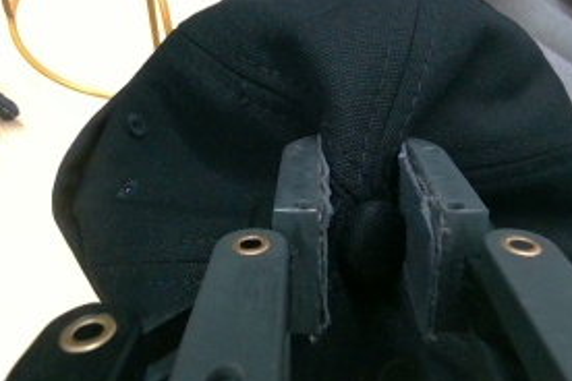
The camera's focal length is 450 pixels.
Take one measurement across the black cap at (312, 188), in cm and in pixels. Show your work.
True size ≈ 16.1 cm
Endpoints: (101, 294), (549, 70)
Size in pixels = √((549 - 101)² + (294 - 70)²) = 501 px
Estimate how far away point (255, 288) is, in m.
0.061
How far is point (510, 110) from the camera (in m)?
0.139
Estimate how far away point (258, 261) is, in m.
0.067
